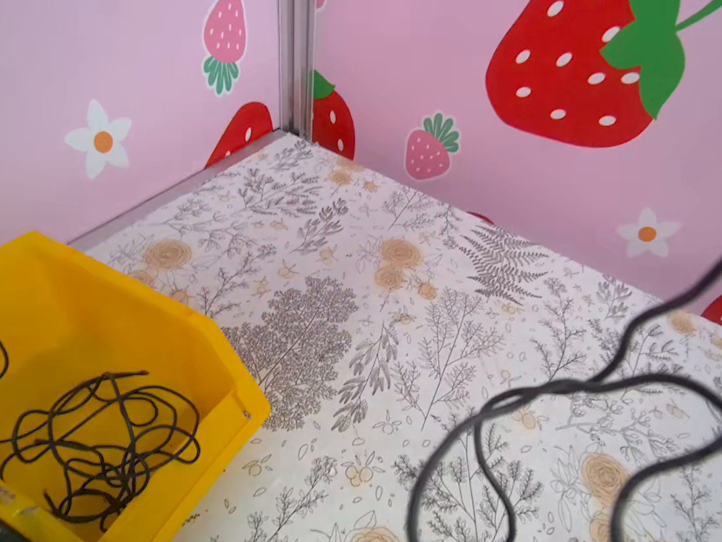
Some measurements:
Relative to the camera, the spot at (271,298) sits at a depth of 15.3 inches.
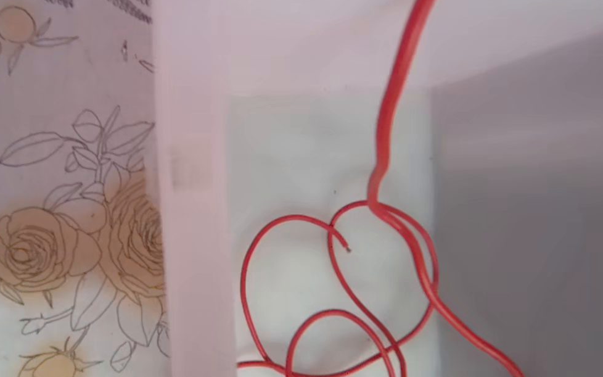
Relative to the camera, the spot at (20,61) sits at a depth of 4.6 inches.
